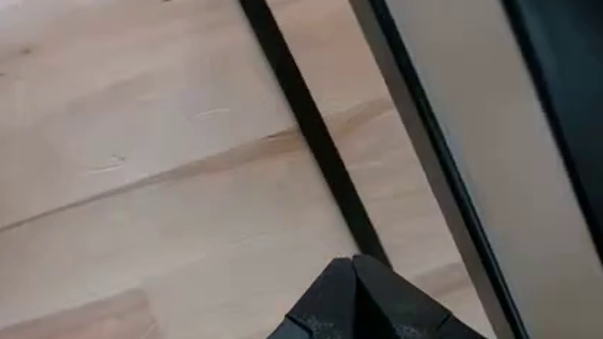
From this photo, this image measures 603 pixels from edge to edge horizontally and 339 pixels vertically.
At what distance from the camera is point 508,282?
0.758 ft

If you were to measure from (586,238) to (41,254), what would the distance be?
0.261m

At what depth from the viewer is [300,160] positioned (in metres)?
0.221

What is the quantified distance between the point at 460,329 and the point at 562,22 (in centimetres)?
20.3

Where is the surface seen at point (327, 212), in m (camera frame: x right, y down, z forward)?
(0.012, 0.021, 0.225)

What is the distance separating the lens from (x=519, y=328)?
0.233 meters

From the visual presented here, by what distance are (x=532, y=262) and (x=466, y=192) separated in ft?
0.161

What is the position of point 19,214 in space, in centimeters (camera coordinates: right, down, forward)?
(-12.8, 2.0, 21.2)

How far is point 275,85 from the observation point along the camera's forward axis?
217 millimetres

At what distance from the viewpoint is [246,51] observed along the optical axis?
0.215m

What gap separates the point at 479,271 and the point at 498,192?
40mm

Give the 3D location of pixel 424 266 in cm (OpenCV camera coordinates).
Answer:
(6.0, 4.8, 23.1)

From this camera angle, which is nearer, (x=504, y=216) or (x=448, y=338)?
(x=448, y=338)

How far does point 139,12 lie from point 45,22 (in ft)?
0.132

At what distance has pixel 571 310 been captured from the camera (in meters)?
0.233

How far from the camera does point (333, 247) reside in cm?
22.7

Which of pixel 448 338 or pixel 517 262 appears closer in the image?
pixel 448 338

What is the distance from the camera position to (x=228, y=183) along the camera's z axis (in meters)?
0.220

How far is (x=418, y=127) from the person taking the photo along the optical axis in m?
0.224

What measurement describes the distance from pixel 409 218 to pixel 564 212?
77mm
